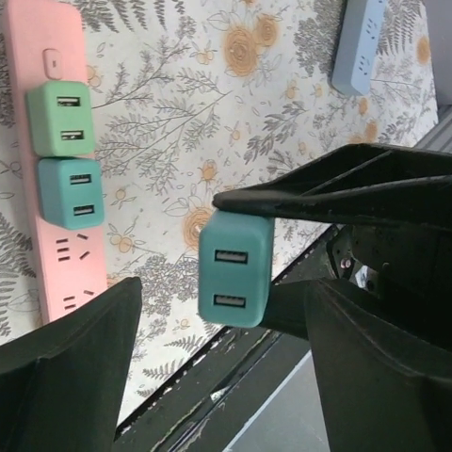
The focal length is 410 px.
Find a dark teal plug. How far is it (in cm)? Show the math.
Position in the image: (236, 235)
Endpoints: (232, 324), (237, 213)
Apparent size = sqrt((237 - 232)^2 + (324 - 213)^2) = 111 px
Physical size: about 4.3 cm
Depth = focal length * physical size / apparent size = 410 * 4.3 / 111 = 15.9 cm
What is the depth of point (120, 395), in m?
0.120
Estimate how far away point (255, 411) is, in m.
0.472
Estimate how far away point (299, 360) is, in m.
0.511
